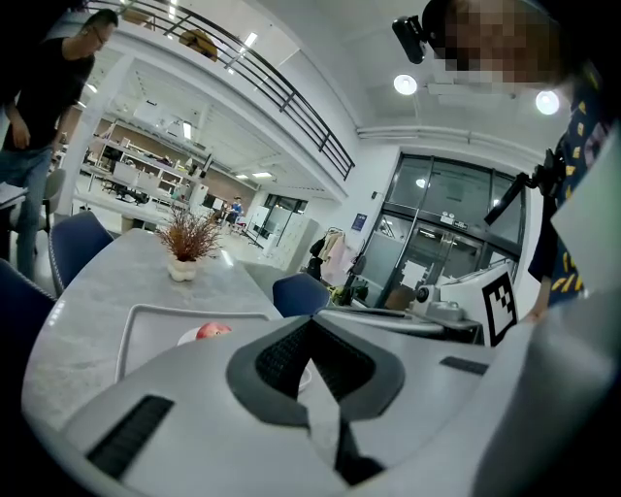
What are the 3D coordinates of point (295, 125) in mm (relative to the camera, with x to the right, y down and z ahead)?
(-274, -2390, 2423)

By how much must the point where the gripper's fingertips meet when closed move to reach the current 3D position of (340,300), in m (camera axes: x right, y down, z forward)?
(0.654, 1.117, 2.902)

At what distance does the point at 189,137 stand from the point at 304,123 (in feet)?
9.688

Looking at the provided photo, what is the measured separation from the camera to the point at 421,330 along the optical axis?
0.287ft

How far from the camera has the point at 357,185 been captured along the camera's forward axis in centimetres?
380.6

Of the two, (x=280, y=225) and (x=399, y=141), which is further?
(x=280, y=225)

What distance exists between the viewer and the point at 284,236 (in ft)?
14.754

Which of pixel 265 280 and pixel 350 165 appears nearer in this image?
pixel 265 280

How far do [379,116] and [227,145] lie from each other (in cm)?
459.1

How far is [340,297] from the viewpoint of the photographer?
300.2 cm

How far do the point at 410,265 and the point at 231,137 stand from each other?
16.977 ft

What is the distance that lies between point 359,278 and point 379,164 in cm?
312.5

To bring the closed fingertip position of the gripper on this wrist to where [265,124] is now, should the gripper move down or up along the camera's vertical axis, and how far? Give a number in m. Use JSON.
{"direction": "up", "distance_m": 2.086}

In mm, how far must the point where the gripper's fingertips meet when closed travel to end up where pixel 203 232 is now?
470

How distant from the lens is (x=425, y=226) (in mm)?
2796

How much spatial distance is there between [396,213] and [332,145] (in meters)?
2.332

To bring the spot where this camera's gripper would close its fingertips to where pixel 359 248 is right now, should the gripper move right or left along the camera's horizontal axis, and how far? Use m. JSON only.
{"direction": "right", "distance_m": 1.142}

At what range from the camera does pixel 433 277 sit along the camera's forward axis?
2483 mm

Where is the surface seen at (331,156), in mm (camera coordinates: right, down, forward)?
(568, -2307, 3423)

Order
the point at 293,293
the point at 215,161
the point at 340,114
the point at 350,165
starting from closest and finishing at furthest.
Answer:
1. the point at 293,293
2. the point at 340,114
3. the point at 350,165
4. the point at 215,161

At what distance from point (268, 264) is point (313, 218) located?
6.395 ft

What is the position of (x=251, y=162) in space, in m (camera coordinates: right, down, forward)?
(-1.776, -2.588, 4.015)

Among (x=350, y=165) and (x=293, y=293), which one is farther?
(x=350, y=165)

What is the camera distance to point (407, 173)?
3.326 meters

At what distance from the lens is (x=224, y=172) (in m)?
4.865

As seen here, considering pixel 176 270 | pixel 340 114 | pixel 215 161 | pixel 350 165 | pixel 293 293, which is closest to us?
pixel 176 270

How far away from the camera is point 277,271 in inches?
149.34
